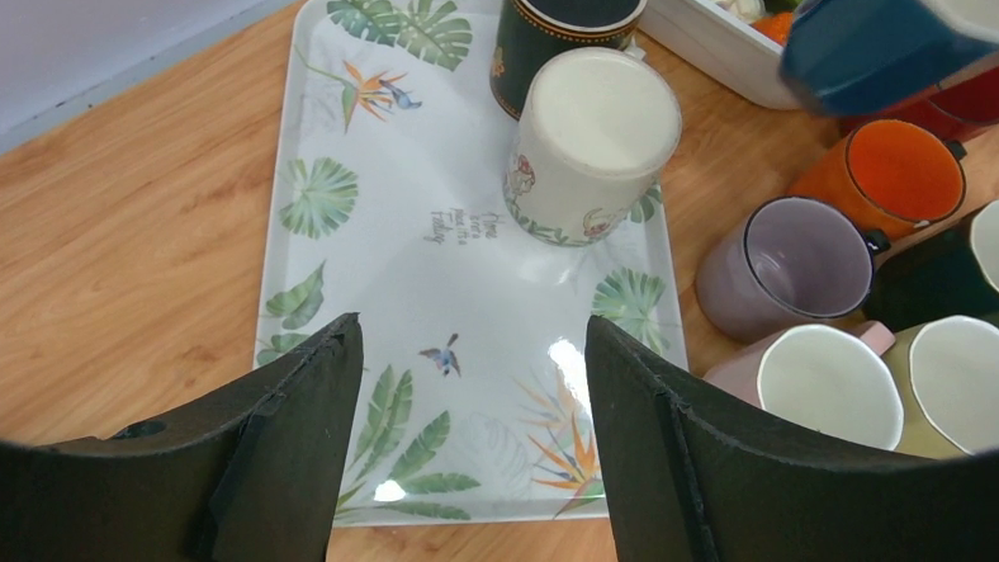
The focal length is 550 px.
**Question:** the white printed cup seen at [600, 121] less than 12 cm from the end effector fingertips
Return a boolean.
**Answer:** False

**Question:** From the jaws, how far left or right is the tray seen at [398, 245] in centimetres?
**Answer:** Roughly 6.0 cm left for the tray.

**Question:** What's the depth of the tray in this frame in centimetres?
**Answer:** About 42.7 cm.

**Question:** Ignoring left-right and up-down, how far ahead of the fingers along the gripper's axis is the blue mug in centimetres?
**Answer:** It's 13.7 cm.

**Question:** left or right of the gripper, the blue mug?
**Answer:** Easy: right.

